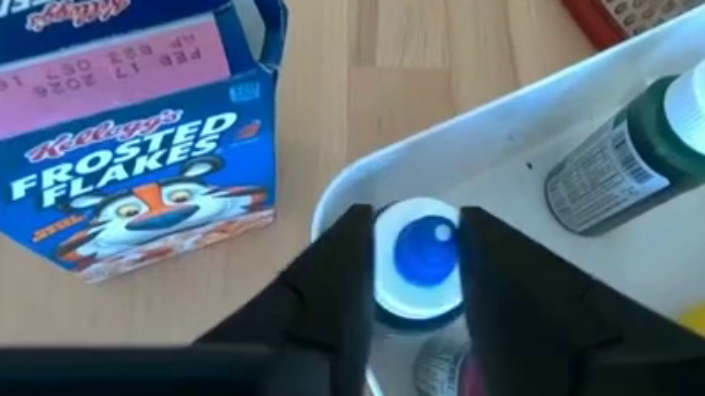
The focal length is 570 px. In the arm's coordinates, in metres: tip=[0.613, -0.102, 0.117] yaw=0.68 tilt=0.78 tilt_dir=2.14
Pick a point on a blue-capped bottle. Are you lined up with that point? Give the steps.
Blue-capped bottle: pixel (422, 254)
Spot straight below the gripper: (410, 245)
Offset right in the image ≈ 0.002 m
Offset up in the image ≈ -0.002 m
Image right, in the arm's axes = (cos(yaw), sin(yaw)) = (cos(0.68), sin(0.68)) = (0.778, 0.629)
Image up, in the arm's axes = (-sin(yaw), cos(yaw)) = (-0.629, 0.778)
Move = offset right × image right + offset up × image up = 0.002 × (0.778, 0.629) + (-0.002) × (-0.629, 0.778) = (0.003, 0.000) m
Target = tip + move = (0.613, -0.102) + (0.003, 0.000) = (0.616, -0.102) m
Distance to move = √(0.003² + 0.000²) = 0.003 m
Lined up (within 0.02 m)? 0.003 < 0.02, so yes
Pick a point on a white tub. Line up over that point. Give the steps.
White tub: pixel (653, 50)
Spot straight below the gripper: (410, 245)
Offset right in the image ≈ 0.093 m
Offset up in the image ≈ 0.078 m
Image right, in the arm's axes = (cos(yaw), sin(yaw)) = (cos(0.68), sin(0.68)) = (0.778, 0.629)
Image up, in the arm's axes = (-sin(yaw), cos(yaw)) = (-0.629, 0.778)
Move = offset right × image right + offset up × image up = 0.093 × (0.778, 0.629) + 0.078 × (-0.629, 0.778) = (0.023, 0.119) m
Target = tip + move = (0.613, -0.102) + (0.023, 0.119) = (0.636, 0.017) m
Distance to move = √(0.023² + 0.119²) = 0.121 m
Lined up before moving (within 0.02 m)? 0.121 ≥ 0.02, so no
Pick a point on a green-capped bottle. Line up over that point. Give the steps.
Green-capped bottle: pixel (681, 138)
Spot straight below the gripper: (410, 245)
Offset right in the image ≈ 0.086 m
Offset up in the image ≈ 0.040 m
Image right, in the arm's axes = (cos(yaw), sin(yaw)) = (cos(0.68), sin(0.68)) = (0.778, 0.629)
Image up, in the arm's axes = (-sin(yaw), cos(yaw)) = (-0.629, 0.778)
Move = offset right × image right + offset up × image up = 0.086 × (0.778, 0.629) + 0.040 × (-0.629, 0.778) = (0.042, 0.085) m
Target = tip + move = (0.613, -0.102) + (0.042, 0.085) = (0.655, -0.017) m
Distance to move = √(0.042² + 0.085²) = 0.095 m
Lined up before moving (within 0.02 m)? 0.095 ≥ 0.02, so no
